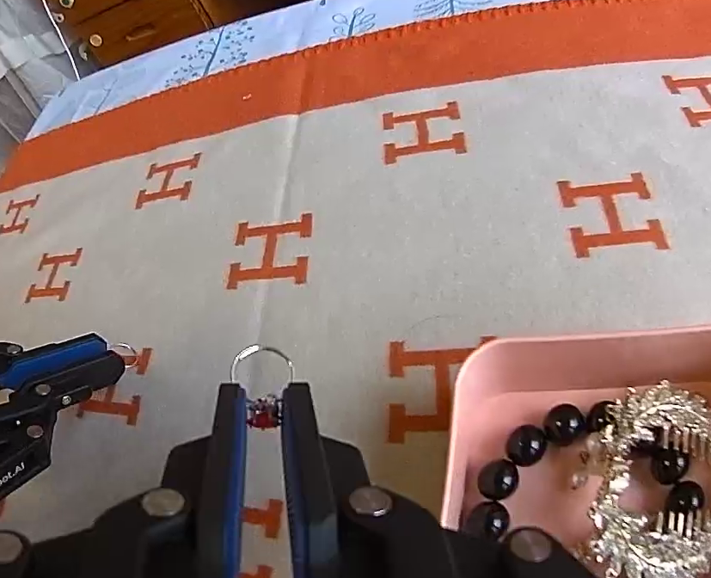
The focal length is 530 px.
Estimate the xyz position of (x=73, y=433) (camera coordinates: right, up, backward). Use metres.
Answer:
(-0.150, -0.082, -0.249)

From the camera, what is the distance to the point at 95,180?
0.371 m

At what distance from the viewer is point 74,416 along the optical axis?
0.255m

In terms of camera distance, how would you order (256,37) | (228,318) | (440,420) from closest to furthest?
(440,420), (228,318), (256,37)

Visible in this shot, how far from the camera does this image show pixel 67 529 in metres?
0.218

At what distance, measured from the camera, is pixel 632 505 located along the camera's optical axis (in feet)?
0.522

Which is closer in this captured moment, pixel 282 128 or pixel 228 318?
pixel 228 318

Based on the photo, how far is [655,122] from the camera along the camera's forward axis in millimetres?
240

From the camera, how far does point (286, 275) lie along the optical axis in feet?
0.861

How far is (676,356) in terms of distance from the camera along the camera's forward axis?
15.5cm

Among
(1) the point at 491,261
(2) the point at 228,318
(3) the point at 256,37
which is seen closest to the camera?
(1) the point at 491,261

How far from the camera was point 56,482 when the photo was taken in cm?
23.5

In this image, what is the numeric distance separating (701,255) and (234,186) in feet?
0.859

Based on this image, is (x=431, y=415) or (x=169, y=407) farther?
(x=169, y=407)

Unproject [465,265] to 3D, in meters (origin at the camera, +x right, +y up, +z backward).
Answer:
(0.050, 0.010, -0.235)

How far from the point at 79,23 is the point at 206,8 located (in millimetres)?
314

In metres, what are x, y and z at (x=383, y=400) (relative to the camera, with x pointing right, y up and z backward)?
(0.012, -0.046, -0.214)

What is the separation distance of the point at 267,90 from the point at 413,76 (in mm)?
108

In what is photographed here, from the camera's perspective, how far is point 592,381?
0.575 ft

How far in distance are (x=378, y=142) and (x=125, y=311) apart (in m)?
0.177

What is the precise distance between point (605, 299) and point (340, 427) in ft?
0.405

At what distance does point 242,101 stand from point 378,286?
7.73 inches

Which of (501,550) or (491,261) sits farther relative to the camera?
(491,261)
